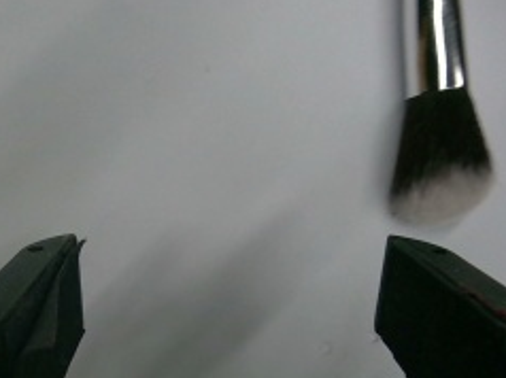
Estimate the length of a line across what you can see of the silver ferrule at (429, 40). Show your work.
True span ≈ 1.7 cm
Edges: (404, 42), (461, 39)
Apparent span = sqrt((461 - 404)^2 + (42 - 39)^2) = 57 px
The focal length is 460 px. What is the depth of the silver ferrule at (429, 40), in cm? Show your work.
Depth = focal length * true span / apparent span = 460 * 1.7 / 57 = 13.7 cm
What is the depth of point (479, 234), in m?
0.14
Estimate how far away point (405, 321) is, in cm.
9.1
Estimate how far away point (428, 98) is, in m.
0.13
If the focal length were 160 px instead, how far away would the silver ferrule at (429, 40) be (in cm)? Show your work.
Depth = focal length * true span / apparent span = 160 * 1.7 / 57 = 4.8 cm
